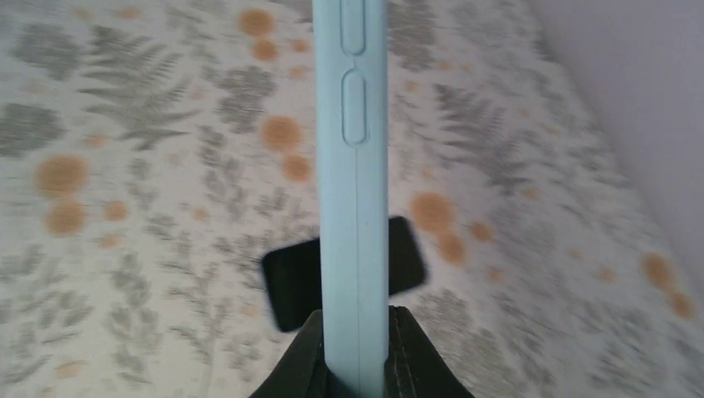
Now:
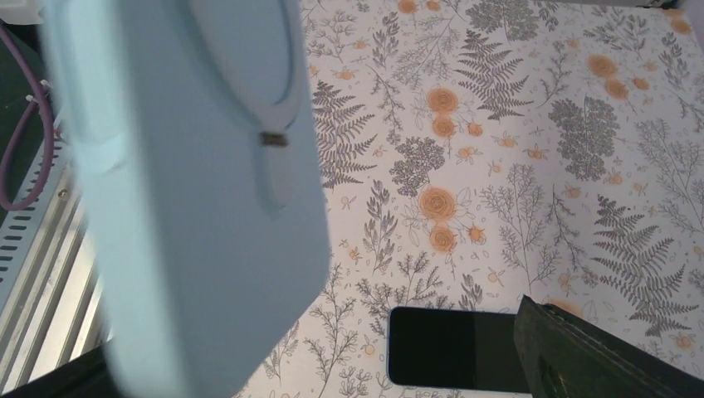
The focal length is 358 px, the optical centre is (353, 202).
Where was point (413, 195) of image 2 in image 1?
[252, 130]
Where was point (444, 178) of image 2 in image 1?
[281, 104]
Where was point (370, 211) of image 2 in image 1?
[206, 161]
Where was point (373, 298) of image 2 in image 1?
[237, 254]
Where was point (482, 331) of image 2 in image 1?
hidden
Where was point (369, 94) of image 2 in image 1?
[167, 31]
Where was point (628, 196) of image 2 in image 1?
[459, 78]
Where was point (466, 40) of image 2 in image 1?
out of view
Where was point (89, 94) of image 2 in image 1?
moved
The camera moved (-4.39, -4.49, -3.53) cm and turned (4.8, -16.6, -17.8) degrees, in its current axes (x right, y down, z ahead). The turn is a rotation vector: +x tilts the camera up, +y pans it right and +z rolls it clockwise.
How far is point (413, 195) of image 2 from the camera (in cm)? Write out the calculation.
Same point in image 1: (252, 130)
Lens distortion: small
With the camera's turn undone = (252, 130) rotated by (-4.8, 16.6, 17.8) degrees = (378, 152)
Shift in y = 152 - 195 = -43 px
Pixels from centre = 152 - 202 = -50 px
Depth = (focal length * move down - pixels from centre * move ahead) / shift = (358 * (-4.49) - (-50) * (-3.53)) / (-43) = (-1607.42 - 176.5) / (-43) = -1783.92 / (-43) = 41.5 cm
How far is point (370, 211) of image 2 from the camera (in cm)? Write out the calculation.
Same point in image 1: (206, 161)
Lens distortion: small
With the camera's turn undone = (206, 161) rotated by (-4.8, 16.6, 17.8) degrees = (330, 168)
Shift in y = 168 - 211 = -43 px
Pixels from centre = 168 - 202 = -34 px
Depth = (focal length * move down - pixels from centre * move ahead) / shift = (358 * (-4.49) - (-34) * (-3.53)) / (-43) = (-1607.42 - 120.02) / (-43) = -1727.44 / (-43) = 40.2 cm
